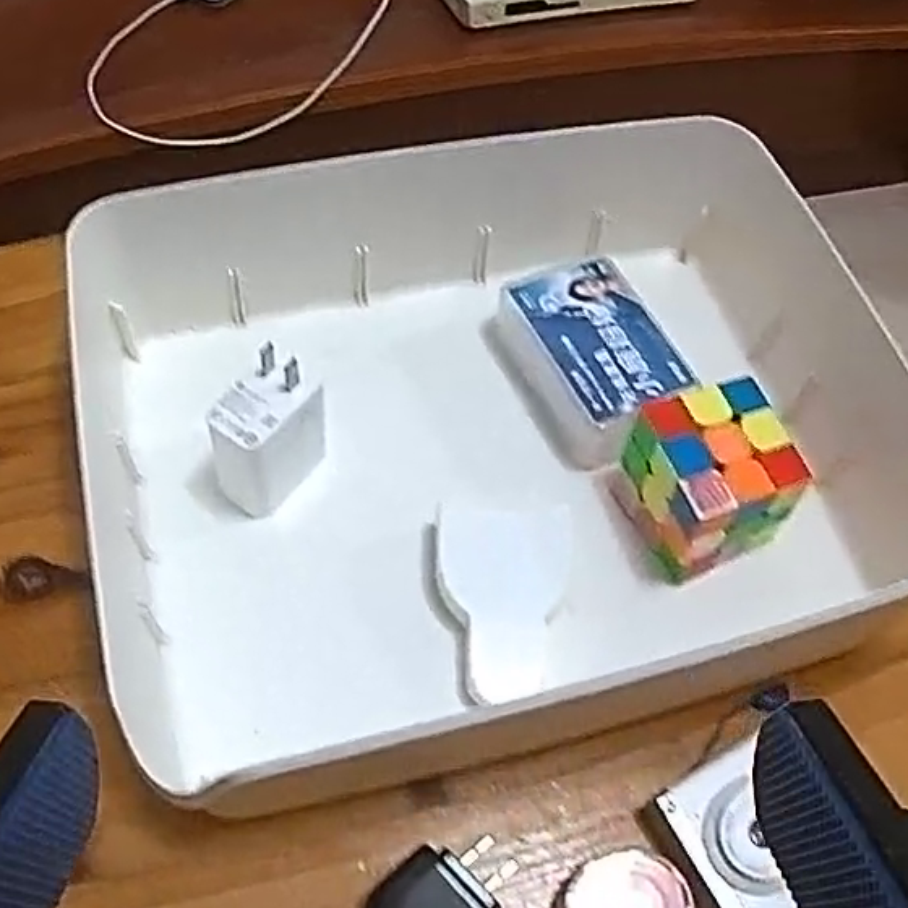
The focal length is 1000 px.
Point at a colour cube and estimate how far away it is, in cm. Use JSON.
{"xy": [715, 474], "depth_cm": 35.6}
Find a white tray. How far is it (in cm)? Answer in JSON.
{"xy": [282, 657], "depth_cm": 36.6}
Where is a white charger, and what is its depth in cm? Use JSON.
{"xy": [265, 430], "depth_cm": 35.9}
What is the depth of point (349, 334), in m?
0.451
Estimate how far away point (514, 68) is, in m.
1.049
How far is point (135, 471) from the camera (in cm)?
40.1
